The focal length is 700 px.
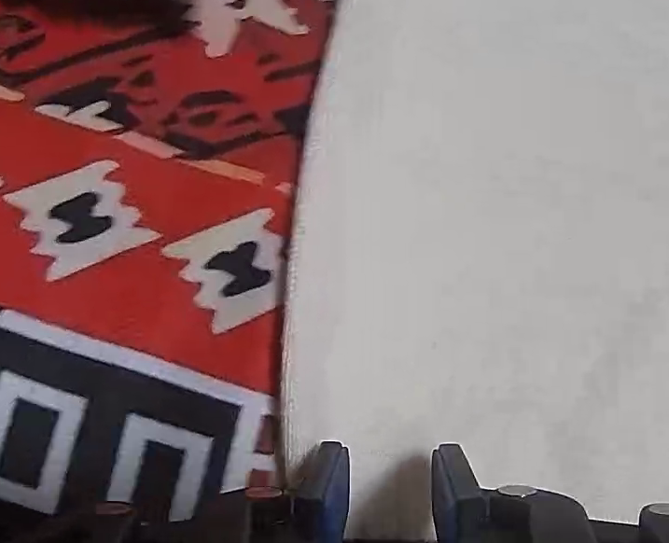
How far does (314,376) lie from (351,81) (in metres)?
0.083

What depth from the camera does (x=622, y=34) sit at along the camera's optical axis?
23.8 centimetres

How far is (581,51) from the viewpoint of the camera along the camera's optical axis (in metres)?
0.228

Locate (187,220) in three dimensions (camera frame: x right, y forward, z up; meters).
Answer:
(-0.038, 0.177, 0.013)

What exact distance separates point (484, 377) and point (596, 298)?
0.160ft

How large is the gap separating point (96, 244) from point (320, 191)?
60 millimetres

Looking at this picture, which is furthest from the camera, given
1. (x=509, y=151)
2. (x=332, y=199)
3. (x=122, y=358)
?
(x=509, y=151)

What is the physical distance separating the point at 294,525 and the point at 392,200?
0.355 feet

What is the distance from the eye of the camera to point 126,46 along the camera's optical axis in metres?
0.184

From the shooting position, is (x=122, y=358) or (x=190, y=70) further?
(x=190, y=70)

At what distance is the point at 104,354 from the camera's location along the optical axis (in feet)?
0.529

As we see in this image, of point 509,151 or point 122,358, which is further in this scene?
point 509,151

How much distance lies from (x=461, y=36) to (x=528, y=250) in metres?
0.072

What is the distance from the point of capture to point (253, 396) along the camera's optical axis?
171mm

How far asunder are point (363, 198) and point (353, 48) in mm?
46

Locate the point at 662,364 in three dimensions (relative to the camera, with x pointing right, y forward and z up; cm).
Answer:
(10.7, 20.9, -3.0)

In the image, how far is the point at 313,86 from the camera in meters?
0.200

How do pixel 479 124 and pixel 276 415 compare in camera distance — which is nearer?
pixel 276 415

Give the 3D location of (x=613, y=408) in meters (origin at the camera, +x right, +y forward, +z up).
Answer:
(0.085, 0.199, -0.042)

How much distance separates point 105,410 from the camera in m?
0.158

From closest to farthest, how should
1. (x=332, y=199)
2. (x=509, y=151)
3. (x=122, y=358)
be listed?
(x=122, y=358) < (x=332, y=199) < (x=509, y=151)

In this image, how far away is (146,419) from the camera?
16.0 cm

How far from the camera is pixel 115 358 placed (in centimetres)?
16.2
